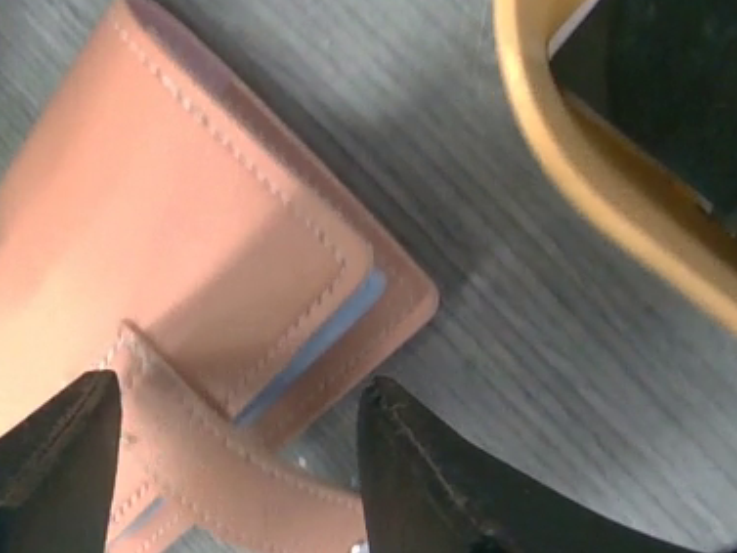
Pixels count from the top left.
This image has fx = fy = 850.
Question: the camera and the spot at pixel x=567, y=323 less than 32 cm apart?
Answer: yes

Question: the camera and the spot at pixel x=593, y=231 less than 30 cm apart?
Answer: yes

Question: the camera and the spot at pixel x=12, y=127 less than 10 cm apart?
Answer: no

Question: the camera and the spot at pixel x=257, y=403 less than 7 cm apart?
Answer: no

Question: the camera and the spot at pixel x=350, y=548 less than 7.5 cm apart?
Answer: no

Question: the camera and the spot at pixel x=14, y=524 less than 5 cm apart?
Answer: no

